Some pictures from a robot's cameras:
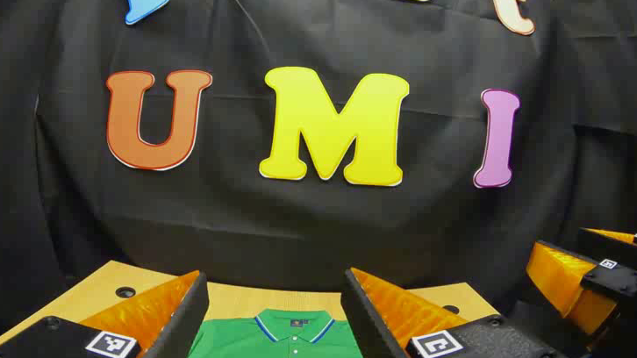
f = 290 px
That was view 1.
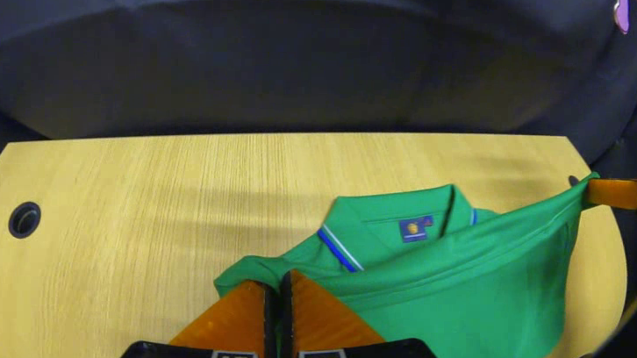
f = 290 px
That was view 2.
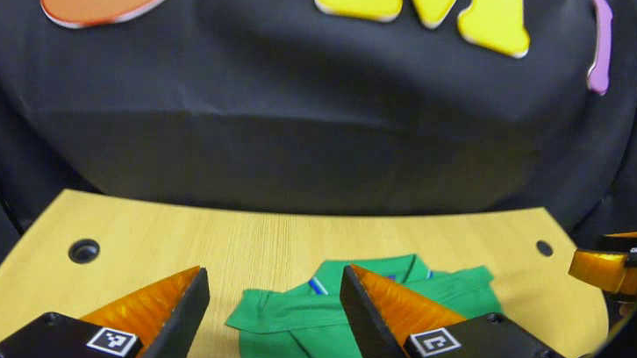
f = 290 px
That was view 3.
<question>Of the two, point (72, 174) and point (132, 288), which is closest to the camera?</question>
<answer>point (132, 288)</answer>
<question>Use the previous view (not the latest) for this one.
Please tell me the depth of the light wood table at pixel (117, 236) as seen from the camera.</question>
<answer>Its depth is about 8.1 inches.</answer>
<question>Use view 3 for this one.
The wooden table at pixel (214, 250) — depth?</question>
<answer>Maybe 14.1 inches.</answer>
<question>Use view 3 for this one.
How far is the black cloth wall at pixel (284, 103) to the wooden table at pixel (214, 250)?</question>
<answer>I'd say 9.7 inches.</answer>
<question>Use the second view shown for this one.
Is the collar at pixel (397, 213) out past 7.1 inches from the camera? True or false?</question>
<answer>true</answer>
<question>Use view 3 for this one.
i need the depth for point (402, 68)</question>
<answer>Roughly 13.2 inches from the viewpoint.</answer>
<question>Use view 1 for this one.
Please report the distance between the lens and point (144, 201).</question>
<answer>24.6 inches.</answer>
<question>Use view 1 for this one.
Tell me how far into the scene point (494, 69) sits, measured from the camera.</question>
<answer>Roughly 24.0 inches from the viewpoint.</answer>
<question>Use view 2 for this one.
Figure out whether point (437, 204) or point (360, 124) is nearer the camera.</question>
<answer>Going with point (437, 204).</answer>
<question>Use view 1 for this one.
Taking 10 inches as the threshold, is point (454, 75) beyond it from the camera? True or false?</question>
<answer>true</answer>
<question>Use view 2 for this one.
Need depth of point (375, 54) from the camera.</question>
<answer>About 10.3 inches from the camera.</answer>
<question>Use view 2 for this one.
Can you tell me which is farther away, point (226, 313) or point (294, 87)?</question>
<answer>Point (294, 87), it's more distant.</answer>
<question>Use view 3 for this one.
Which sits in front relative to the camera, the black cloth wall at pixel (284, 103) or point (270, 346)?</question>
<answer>Point (270, 346) is nearer.</answer>
